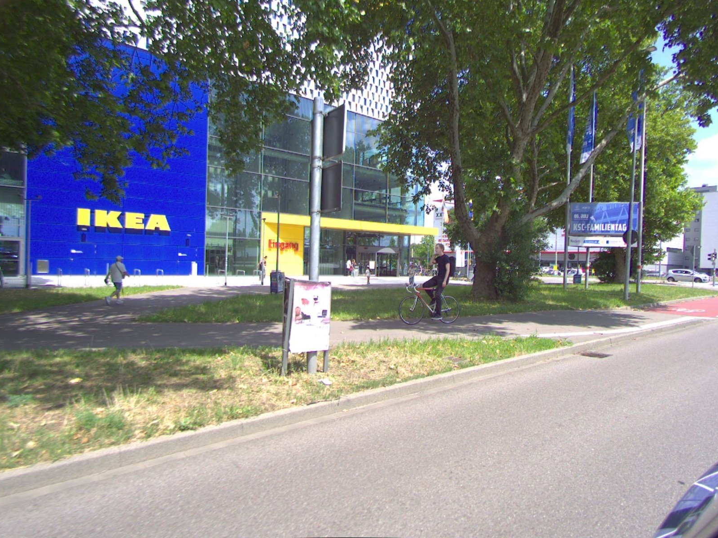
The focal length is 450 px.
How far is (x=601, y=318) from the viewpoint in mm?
11957

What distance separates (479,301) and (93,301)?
1397cm

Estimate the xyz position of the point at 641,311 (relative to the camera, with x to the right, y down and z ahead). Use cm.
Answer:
(899, 130, 1440)

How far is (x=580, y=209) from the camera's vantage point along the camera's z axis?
72.9ft

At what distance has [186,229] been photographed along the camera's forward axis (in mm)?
32439

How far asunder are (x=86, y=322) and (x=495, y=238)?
1224 cm

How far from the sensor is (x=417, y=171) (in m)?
16.9

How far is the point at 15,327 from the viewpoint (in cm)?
1012

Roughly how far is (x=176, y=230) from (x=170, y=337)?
25.3 metres

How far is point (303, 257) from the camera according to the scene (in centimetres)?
4014

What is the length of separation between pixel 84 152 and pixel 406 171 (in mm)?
11244

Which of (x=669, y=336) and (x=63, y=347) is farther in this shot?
(x=669, y=336)

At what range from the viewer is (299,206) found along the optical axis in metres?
52.6

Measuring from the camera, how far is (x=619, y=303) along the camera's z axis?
1630 cm

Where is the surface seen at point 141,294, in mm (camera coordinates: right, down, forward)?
(-9651, 1082, 19571)

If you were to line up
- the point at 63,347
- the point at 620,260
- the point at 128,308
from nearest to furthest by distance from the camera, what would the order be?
the point at 63,347 → the point at 128,308 → the point at 620,260

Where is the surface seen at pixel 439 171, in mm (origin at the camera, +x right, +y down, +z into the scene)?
(3314, -3819, 18240)

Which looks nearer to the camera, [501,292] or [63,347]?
[63,347]

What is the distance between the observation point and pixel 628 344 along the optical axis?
871 centimetres

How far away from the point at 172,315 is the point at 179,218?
2210 cm

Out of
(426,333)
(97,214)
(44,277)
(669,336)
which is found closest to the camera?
(426,333)

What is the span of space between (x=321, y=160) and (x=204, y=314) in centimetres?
756

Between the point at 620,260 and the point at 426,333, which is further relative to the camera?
the point at 620,260
